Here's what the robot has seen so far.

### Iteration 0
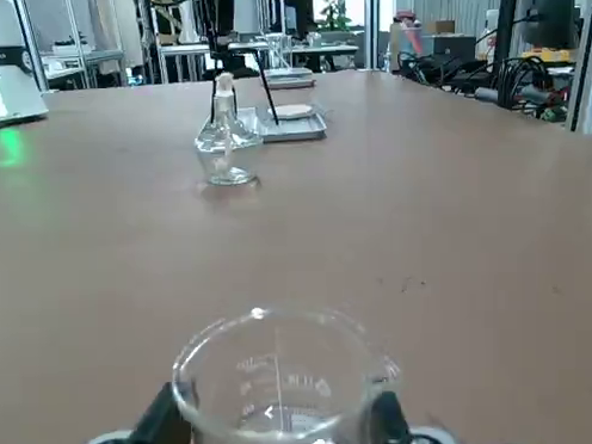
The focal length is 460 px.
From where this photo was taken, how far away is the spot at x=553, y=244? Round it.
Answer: Roughly 34 centimeters.
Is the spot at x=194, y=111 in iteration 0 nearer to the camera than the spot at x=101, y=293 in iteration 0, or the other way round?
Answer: The spot at x=101, y=293 in iteration 0.

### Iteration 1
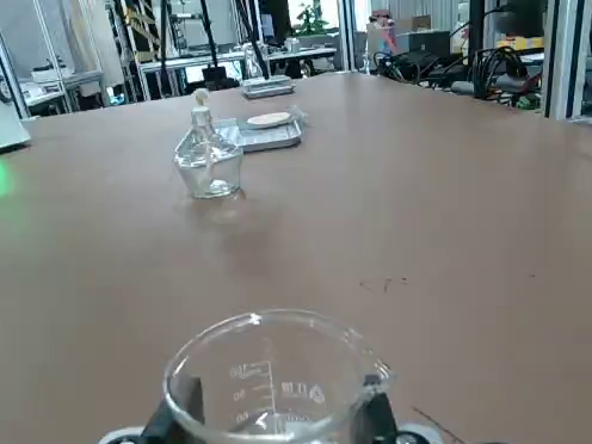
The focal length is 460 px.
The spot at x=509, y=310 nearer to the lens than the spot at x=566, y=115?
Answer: Yes.

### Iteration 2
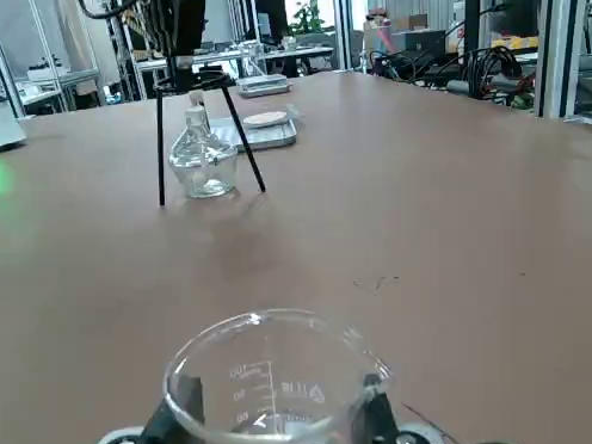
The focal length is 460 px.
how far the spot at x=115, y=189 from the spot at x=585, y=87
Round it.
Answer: Roughly 70 centimeters.
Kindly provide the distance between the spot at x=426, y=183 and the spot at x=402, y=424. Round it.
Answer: Roughly 33 centimeters.
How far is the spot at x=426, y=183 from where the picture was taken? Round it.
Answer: Roughly 48 centimeters.

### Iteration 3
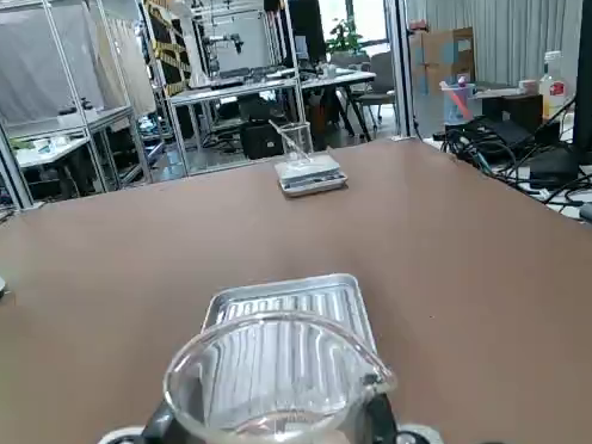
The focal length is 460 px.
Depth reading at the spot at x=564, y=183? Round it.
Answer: Roughly 85 centimeters.
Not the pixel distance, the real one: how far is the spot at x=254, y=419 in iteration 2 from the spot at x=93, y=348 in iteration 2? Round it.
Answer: Roughly 15 centimeters.
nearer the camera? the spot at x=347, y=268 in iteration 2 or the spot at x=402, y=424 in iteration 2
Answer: The spot at x=402, y=424 in iteration 2.
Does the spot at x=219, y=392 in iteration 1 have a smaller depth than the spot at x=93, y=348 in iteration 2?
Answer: Yes.
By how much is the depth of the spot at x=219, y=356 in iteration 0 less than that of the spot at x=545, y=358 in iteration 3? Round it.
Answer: 22 centimeters.
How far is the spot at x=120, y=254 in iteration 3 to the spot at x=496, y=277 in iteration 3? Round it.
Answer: Roughly 66 centimeters.
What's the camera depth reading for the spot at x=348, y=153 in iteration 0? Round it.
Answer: Roughly 62 centimeters.
